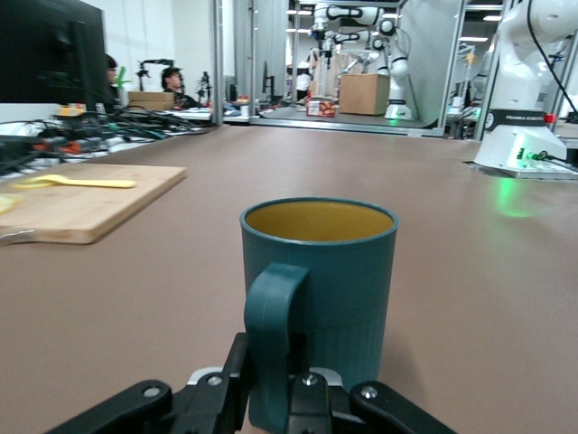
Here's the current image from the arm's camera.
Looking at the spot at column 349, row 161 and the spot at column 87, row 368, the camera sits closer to the spot at column 87, row 368.
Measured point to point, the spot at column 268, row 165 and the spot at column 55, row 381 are 26.6 in apart.
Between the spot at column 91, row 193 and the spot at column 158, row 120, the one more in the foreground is the spot at column 91, row 193.
